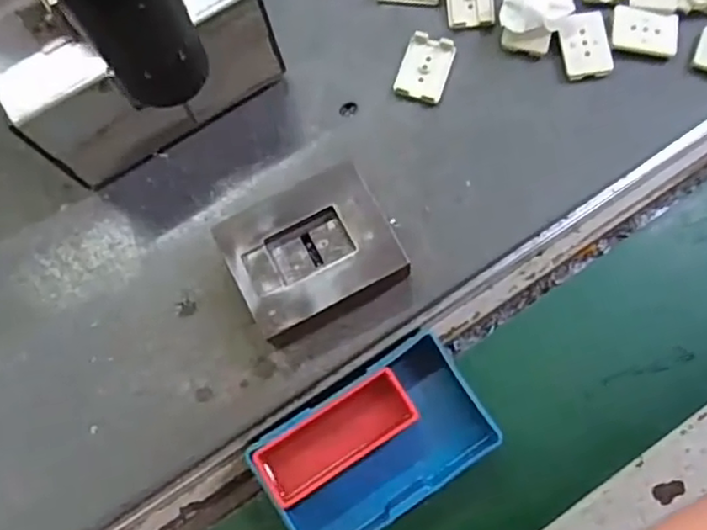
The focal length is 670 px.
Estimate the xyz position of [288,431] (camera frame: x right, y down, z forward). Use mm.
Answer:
(-32, 84, 348)

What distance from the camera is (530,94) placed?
378 millimetres

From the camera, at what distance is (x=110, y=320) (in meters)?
0.37

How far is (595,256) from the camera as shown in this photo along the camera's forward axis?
1.307 feet

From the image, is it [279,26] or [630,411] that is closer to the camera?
[630,411]

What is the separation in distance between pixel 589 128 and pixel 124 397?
0.29 meters

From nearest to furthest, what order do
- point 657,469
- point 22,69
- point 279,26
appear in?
1. point 22,69
2. point 657,469
3. point 279,26

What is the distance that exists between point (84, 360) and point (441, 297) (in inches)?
7.38

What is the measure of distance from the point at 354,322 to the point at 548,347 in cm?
11.9

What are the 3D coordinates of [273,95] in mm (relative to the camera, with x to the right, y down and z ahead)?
(-45, -98, 392)

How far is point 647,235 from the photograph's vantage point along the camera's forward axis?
0.40 metres

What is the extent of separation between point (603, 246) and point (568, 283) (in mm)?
33

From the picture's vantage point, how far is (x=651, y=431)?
35.6 centimetres

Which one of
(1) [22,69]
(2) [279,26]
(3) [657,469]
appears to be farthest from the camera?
(2) [279,26]

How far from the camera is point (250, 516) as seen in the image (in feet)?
1.20

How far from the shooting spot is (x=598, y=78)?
0.38 meters

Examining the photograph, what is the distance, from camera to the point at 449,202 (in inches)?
14.45

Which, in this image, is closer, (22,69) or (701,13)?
(22,69)

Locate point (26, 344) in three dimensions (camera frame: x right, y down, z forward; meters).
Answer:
(-0.168, 0.041, 0.366)

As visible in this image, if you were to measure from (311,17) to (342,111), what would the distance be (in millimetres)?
67

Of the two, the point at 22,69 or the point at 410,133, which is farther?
the point at 410,133

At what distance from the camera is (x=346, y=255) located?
1.127ft

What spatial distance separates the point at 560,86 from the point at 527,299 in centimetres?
12.7
